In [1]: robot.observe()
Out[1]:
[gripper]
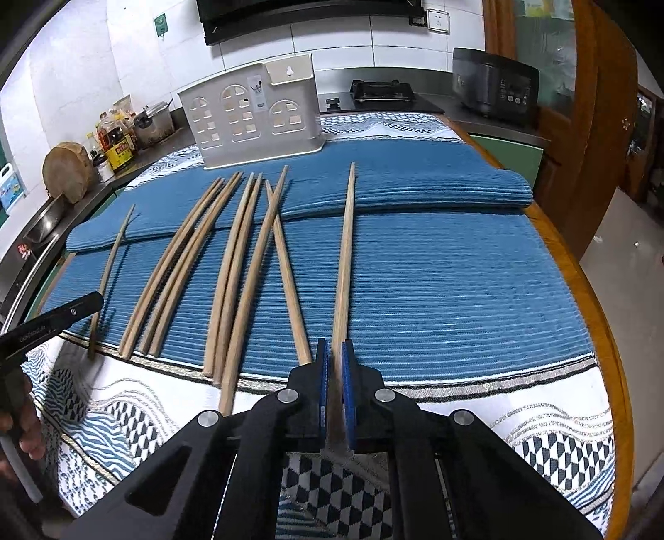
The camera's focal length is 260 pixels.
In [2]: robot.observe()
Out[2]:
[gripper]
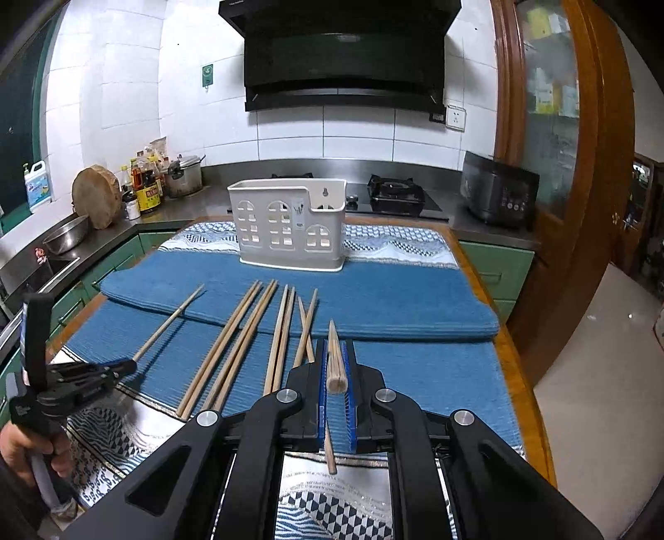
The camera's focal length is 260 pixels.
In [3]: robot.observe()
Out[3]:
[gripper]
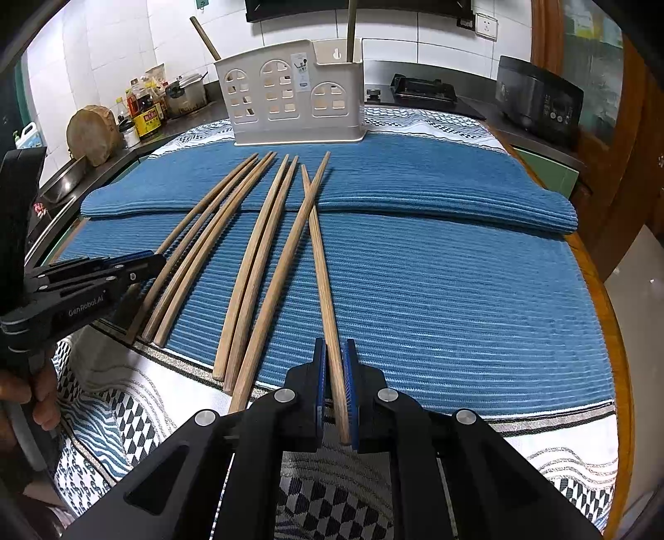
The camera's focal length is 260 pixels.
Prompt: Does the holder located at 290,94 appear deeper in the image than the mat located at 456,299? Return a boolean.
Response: True

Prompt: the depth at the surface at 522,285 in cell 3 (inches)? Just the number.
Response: 5.6

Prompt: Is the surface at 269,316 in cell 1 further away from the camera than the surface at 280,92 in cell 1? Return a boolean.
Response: False

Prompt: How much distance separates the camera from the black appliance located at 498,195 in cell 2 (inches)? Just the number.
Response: 26.4

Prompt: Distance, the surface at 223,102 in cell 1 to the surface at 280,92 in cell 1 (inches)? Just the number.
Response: 3.1

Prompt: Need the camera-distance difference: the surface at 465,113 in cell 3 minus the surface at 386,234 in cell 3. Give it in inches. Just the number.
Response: 13.1

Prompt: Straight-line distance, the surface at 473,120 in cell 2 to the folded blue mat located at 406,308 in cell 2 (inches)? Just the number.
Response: 44.5

